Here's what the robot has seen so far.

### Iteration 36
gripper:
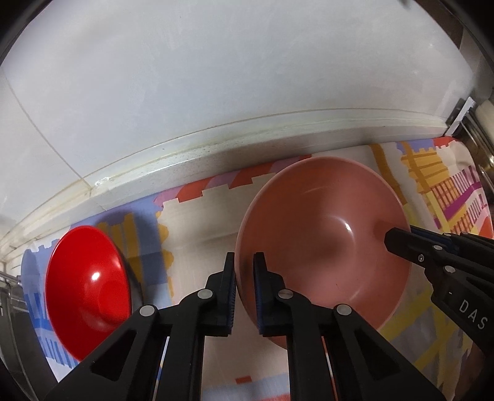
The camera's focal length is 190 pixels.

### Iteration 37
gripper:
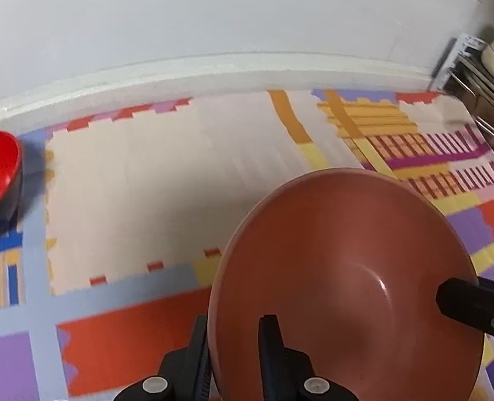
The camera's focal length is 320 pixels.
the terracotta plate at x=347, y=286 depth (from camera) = 0.140 metres
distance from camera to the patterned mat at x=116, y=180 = 0.284 metres

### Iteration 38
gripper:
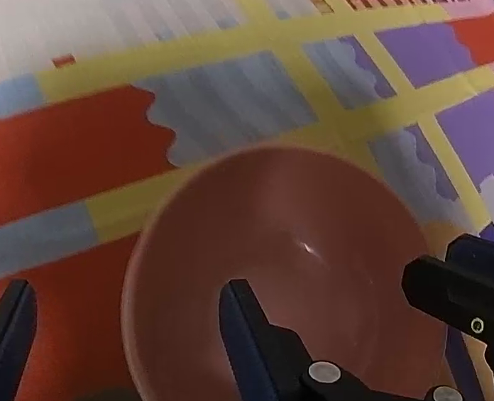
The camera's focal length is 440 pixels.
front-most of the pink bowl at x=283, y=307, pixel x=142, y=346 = pixel x=142, y=346
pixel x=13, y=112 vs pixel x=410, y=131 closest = pixel x=13, y=112
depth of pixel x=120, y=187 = 0.204 metres
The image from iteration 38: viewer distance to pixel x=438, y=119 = 0.311 metres
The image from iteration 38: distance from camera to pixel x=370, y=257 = 0.185 metres
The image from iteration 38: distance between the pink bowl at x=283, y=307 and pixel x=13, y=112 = 0.165 metres
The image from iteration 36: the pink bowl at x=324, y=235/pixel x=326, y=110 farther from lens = pixel x=326, y=110
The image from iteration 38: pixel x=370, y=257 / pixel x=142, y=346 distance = 0.105 metres
